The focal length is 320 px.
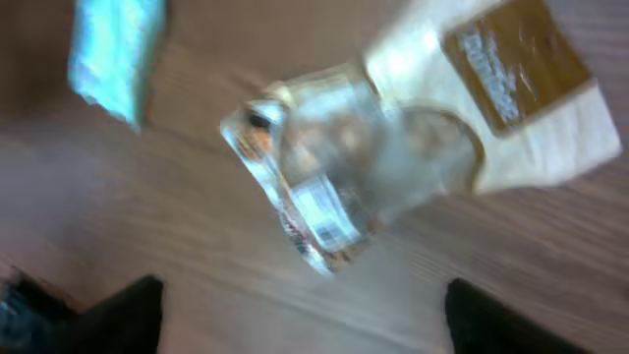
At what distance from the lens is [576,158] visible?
201mm

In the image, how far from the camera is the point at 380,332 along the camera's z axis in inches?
10.88

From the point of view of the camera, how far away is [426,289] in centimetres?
25.4

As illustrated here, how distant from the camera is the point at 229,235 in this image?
1.025ft

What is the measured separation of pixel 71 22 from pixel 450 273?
0.435 meters

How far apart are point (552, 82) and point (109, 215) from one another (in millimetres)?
435

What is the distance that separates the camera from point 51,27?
0.338 m

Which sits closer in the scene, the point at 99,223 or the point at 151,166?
the point at 151,166

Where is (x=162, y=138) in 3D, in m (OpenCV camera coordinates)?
(-0.149, -0.037, 0.317)

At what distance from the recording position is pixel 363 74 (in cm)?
23.6

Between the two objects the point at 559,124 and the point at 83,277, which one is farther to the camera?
the point at 83,277

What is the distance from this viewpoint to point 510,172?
21.6 centimetres

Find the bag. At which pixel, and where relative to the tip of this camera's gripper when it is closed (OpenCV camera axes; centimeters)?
(394, 147), offset (6.0, -5.5, 13.7)

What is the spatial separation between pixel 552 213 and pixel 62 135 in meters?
0.485

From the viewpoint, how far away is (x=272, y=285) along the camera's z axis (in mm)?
307

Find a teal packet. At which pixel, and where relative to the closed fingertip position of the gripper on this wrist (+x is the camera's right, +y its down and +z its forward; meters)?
[116, 54], offset (-0.176, -0.144, 0.190)

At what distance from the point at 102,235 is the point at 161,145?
6.15 inches

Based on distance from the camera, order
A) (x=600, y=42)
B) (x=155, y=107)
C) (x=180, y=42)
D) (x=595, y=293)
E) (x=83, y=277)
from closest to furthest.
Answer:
(x=600, y=42) → (x=595, y=293) → (x=180, y=42) → (x=155, y=107) → (x=83, y=277)

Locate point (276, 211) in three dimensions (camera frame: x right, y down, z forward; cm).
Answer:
(-3.2, 3.3, 28.7)
